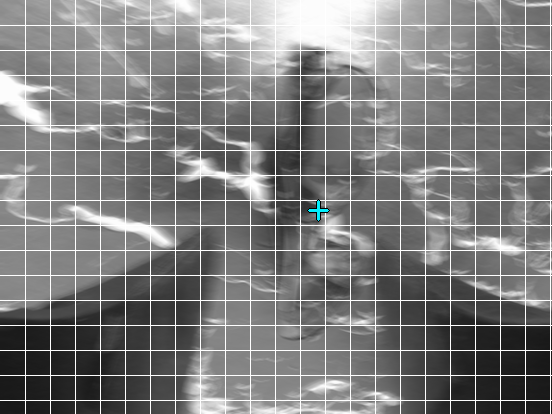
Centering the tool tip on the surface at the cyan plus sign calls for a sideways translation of 12 millimetres right.
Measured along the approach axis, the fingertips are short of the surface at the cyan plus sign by 8 millimetres.
